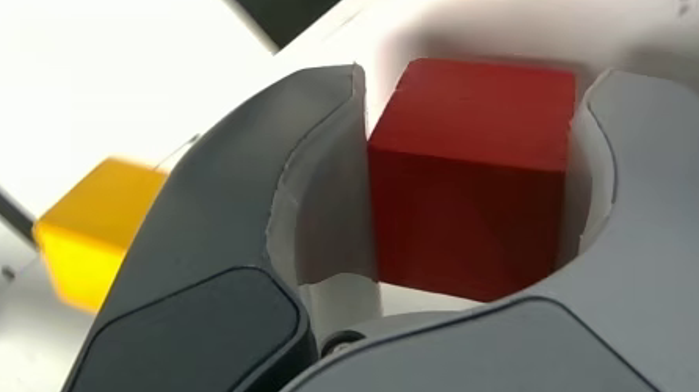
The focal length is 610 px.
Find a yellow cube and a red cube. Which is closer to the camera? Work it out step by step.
Yellow cube: at (83, 237), depth ≈ 19.9 cm
Red cube: at (470, 138), depth ≈ 12.0 cm
Compare the depths: 12.0 < 19.9
Closer: red cube
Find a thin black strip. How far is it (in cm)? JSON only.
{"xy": [7, 209], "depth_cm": 27.9}
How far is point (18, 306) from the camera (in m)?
0.331
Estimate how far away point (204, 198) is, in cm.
8.7
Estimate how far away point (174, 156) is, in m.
0.221
